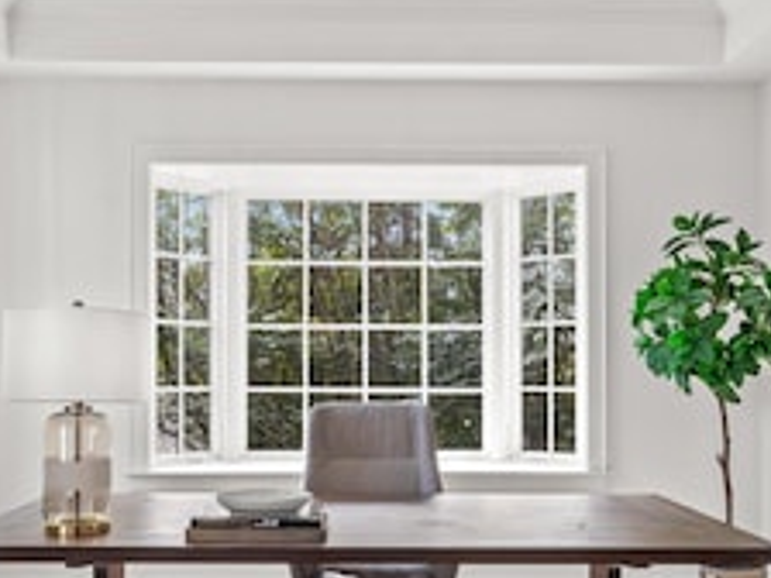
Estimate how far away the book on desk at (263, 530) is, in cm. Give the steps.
Edge pixels: (184, 531), (325, 530)
Actual span ≈ 34.0 cm
Span in pixels = √((325 - 184)² + (531 - 530)²) = 141 px
Focal length ≈ 1110 px
Depth = focal length · actual span / span in pixels = 1110 · 34.0 / 141 = 267.7 cm
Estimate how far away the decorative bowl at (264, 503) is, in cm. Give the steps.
Edge pixels: (217, 505), (313, 505)
Actual span ≈ 24.2 cm
Span in pixels = 313 - 217 = 96 px
Depth = focal length · actual span / span in pixels = 1110 · 24.2 / 96 = 279.8 cm
